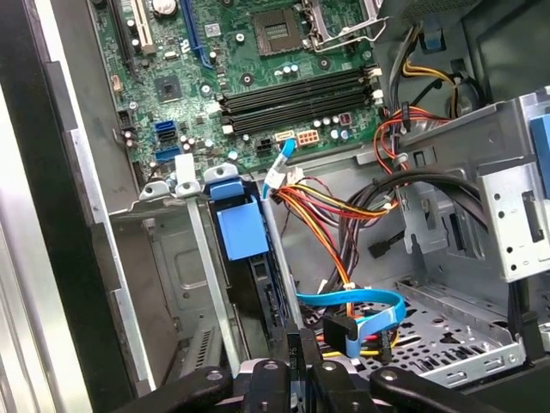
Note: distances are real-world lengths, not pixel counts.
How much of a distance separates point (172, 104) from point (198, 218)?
0.173m

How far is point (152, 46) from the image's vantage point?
0.292 m

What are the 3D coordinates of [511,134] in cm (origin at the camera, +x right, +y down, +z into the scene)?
(13.7, -4.4, 19.5)

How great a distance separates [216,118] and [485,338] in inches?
10.44

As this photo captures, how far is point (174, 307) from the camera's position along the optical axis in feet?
1.047

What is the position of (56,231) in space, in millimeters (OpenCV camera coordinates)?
(-96, 9, 148)

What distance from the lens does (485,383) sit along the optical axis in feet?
0.569

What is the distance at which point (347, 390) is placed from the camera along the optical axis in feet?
0.310

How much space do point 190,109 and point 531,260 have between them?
0.906 feet

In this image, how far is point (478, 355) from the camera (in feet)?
0.578

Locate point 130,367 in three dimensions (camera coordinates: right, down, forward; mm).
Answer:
(-66, 71, 154)

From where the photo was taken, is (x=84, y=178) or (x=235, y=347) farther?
(x=235, y=347)

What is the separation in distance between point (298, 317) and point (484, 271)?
16.0 cm

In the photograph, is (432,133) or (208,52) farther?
(208,52)

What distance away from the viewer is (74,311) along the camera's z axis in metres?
0.149

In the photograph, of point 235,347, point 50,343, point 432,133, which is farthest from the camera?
point 50,343

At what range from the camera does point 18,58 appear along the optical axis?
14.6 cm

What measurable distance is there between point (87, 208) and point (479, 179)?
200mm

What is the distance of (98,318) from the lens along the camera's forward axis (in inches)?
5.90

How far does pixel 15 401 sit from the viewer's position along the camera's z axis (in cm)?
30.9

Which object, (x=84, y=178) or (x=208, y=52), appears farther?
(x=208, y=52)

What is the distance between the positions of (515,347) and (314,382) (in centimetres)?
13.8

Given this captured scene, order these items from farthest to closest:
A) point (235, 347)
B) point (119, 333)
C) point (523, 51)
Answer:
point (523, 51)
point (235, 347)
point (119, 333)
